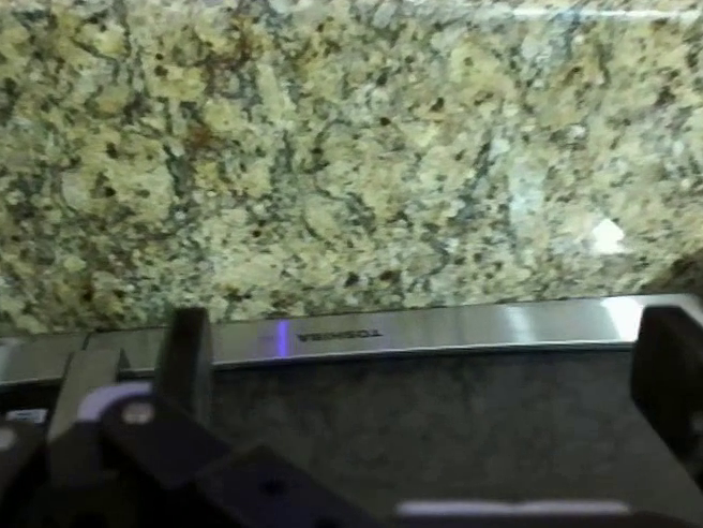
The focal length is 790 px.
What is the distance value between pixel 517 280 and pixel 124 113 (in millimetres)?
271

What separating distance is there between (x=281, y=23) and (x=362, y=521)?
1.245ft

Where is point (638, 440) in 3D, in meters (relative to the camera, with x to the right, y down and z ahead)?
(0.210, 0.131, 0.606)

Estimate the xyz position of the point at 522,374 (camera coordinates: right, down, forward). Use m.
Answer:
(0.120, 0.078, 0.575)

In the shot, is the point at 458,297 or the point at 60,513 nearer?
the point at 60,513

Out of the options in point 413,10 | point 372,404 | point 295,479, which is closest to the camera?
point 295,479

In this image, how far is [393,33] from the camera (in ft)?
1.45

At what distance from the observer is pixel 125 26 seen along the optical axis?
0.42 meters

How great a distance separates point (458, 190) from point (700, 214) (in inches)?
6.27

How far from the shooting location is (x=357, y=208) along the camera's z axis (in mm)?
488

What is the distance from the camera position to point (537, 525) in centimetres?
9.8

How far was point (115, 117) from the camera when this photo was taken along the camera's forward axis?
1.442ft

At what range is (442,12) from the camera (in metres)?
0.44

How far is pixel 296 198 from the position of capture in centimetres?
47.9

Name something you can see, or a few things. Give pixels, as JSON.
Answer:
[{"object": "dark door window", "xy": [423, 430]}, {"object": "handle", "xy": [87, 392]}]

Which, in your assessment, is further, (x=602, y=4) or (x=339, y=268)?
(x=339, y=268)

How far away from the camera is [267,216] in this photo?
482 mm

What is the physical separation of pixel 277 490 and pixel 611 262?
477mm
